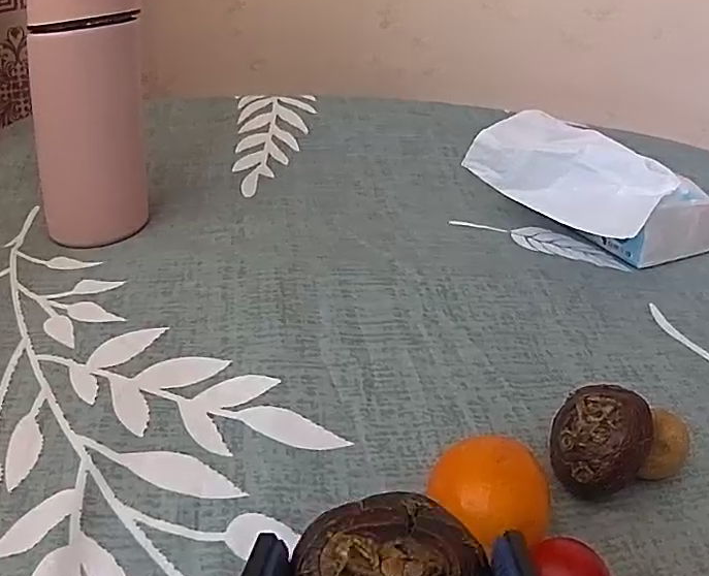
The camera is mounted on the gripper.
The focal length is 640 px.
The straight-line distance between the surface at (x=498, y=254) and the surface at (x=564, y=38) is 0.897 m.
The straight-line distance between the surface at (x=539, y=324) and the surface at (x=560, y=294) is 0.033 m.
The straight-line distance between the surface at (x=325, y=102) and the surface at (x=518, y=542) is 0.469 m.
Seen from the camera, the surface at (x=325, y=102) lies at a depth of 0.525 m.
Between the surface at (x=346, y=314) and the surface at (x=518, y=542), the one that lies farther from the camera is the surface at (x=346, y=314).
